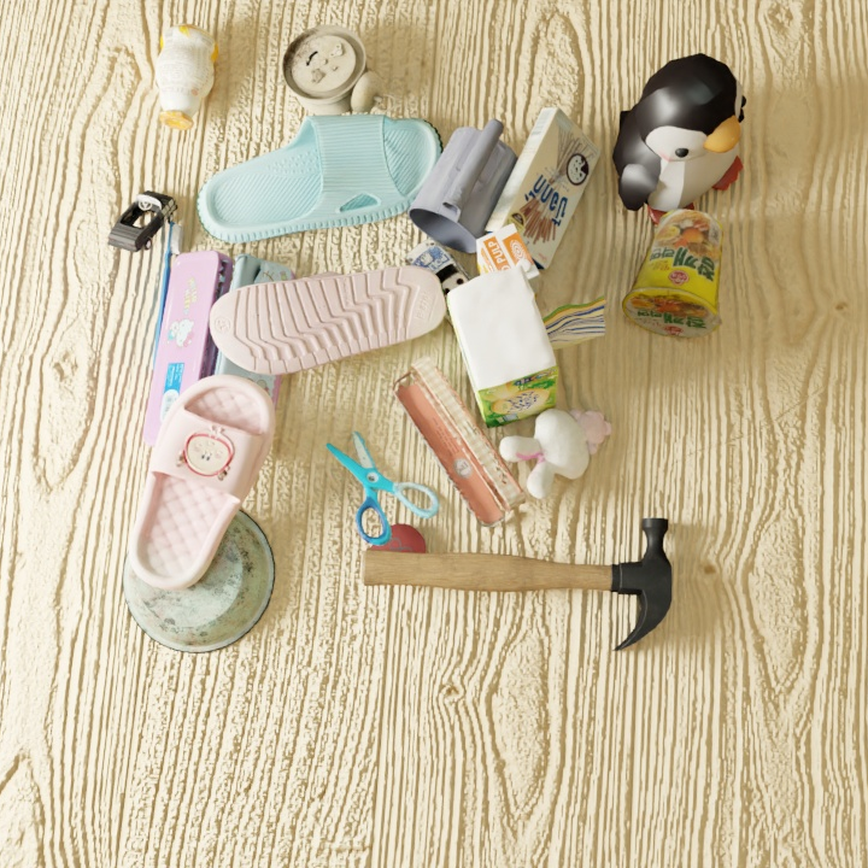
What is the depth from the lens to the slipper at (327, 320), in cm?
113.9
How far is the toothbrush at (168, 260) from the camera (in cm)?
118.6
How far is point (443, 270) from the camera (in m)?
1.144
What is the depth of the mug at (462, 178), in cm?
114.1
